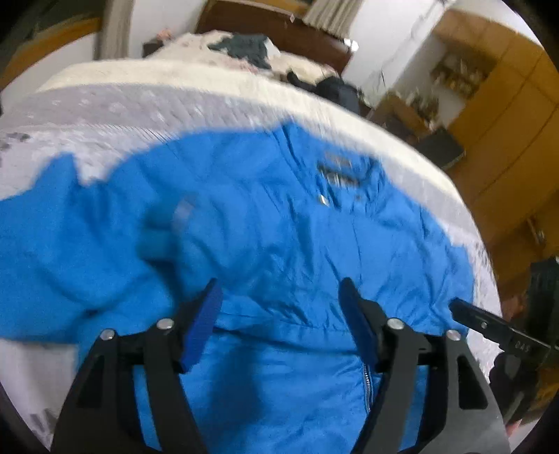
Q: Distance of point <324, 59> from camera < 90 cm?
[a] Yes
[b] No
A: [b] No
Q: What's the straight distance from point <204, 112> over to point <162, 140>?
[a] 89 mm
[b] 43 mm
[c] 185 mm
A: [a] 89 mm
